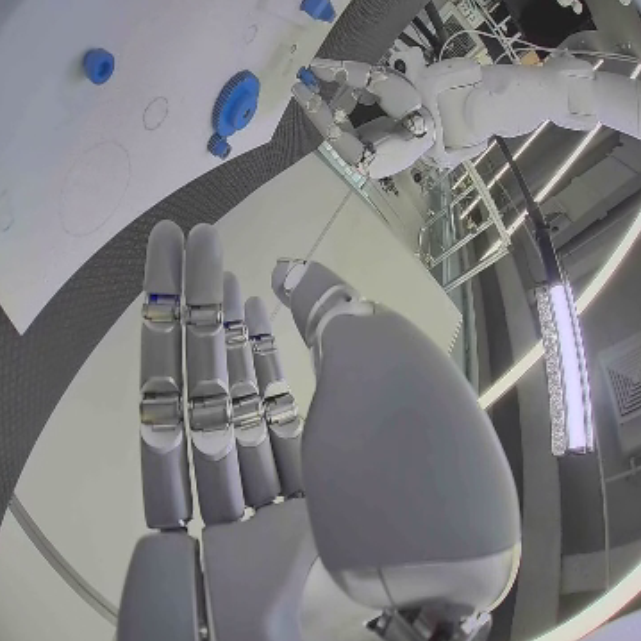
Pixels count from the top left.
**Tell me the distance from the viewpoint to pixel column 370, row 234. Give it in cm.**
119.5 cm.

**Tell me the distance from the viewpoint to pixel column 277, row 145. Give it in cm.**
40.7 cm.

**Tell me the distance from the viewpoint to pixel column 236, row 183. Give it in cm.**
36.7 cm.

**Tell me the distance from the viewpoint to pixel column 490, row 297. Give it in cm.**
252.4 cm.

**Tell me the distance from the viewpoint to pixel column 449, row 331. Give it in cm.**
134.6 cm.

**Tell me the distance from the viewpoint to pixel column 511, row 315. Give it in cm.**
218.3 cm.

